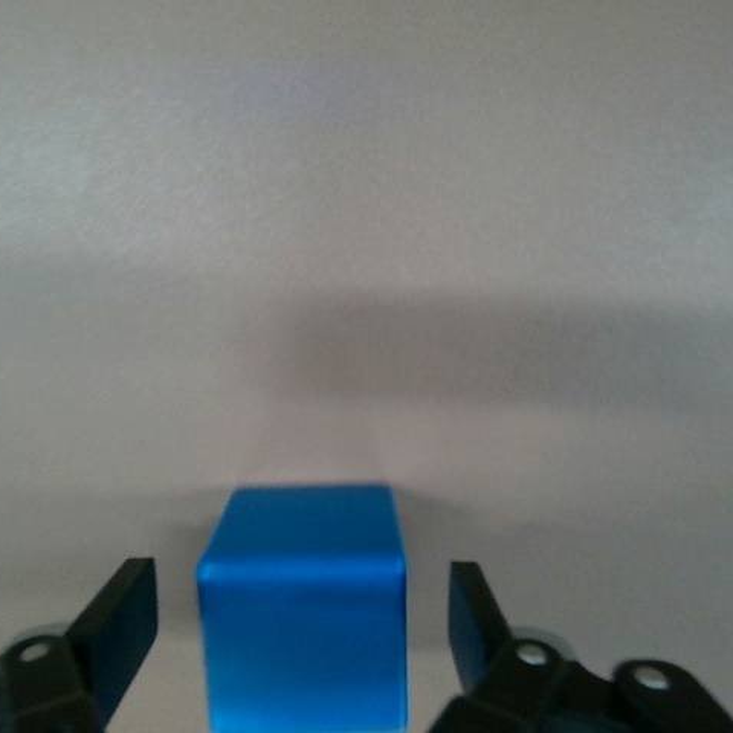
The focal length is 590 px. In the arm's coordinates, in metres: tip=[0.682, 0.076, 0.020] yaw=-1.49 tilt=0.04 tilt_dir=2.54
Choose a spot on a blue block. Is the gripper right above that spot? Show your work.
Blue block: at (301, 613)
Spot straight below the gripper: (308, 583)
Error right in the picture ≈ 0.000 m
Error up in the picture ≈ 0.005 m (as if seen from straight overhead; perspective puts the point's pixel below the landing spot)
Picture right, in the arm's axes = (cos(yaw), sin(yaw)) = (cos(-1.49), sin(-1.49)) = (0.081, -0.997)
Picture up, in the arm's axes = (-sin(yaw), cos(yaw)) = (0.997, 0.081)
Move = error right * picture right + error up * picture up = 0.000 * (0.081, -0.997) + 0.005 * (0.997, 0.081) = (0.005, 0.000) m
New position = tip + move = (0.682, 0.076) + (0.005, 0.000) = (0.687, 0.076) m
Distance to move = sqrt(0.005^2 + 0.000^2) = 0.005 m
Lined up (within 0.02 m)? 0.005 < 0.02, so yes
